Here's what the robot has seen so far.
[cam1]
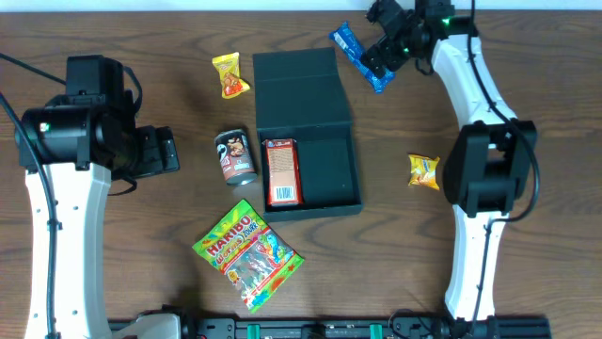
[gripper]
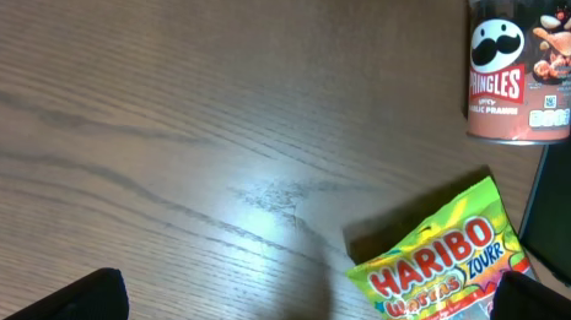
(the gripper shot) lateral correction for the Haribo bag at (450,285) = right
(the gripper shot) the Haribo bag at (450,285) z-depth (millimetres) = 324
